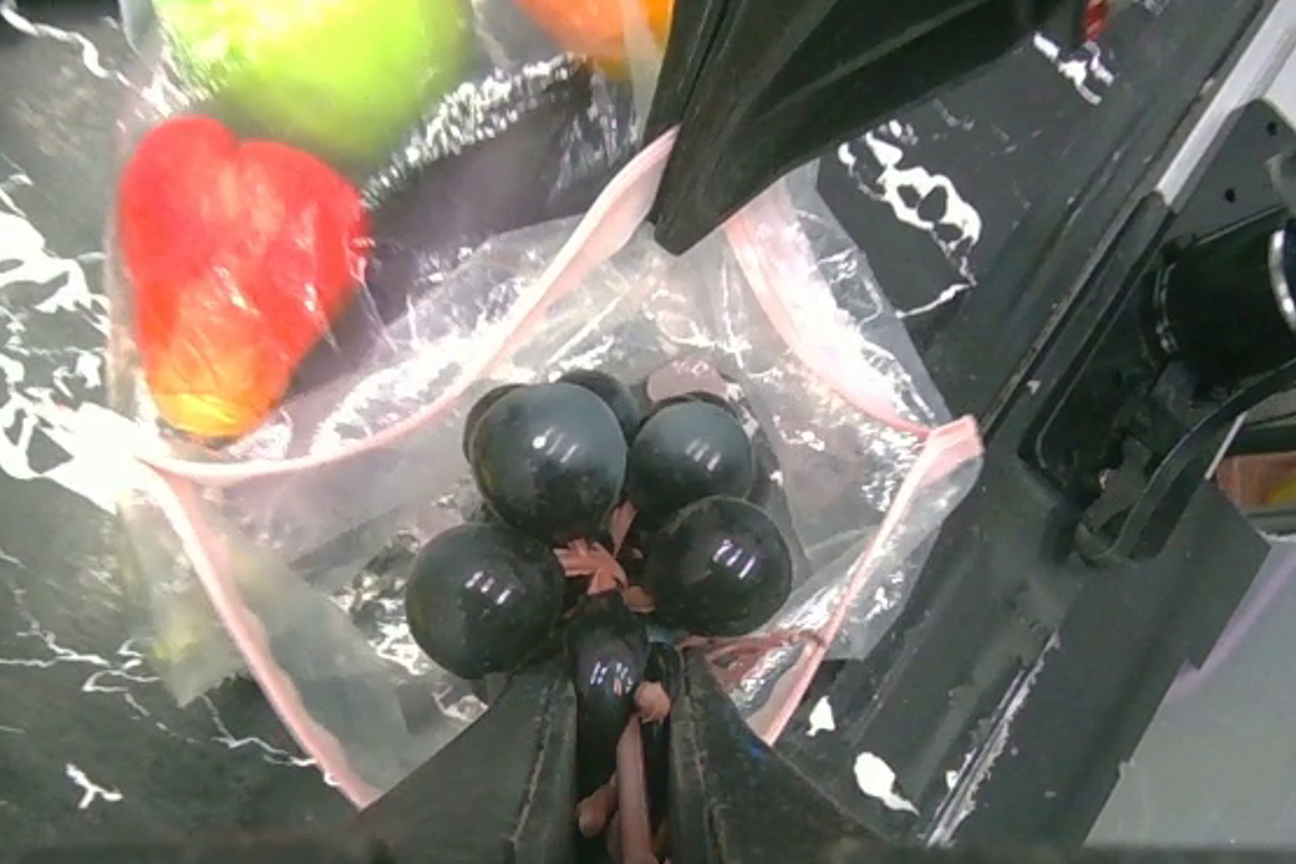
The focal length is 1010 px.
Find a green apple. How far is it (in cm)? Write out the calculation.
Location: (332, 50)
Endpoints: (180, 64), (468, 64)
Size in the image = 468 - 180 = 288 px
True size ~ 7.0 cm
Distance = focal length * true size / size in the image = 1010 * 7.0 / 288 = 24.5 cm
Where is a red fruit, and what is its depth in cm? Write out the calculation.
Location: (241, 225)
Endpoints: (145, 369), (292, 148)
Size in the image = sqrt((292 - 145)**2 + (369 - 148)**2) = 265 px
True size ~ 6.6 cm
Distance = focal length * true size / size in the image = 1010 * 6.6 / 265 = 25.2 cm
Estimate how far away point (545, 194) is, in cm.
23.1
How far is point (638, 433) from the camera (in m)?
0.14
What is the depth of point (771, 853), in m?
0.07
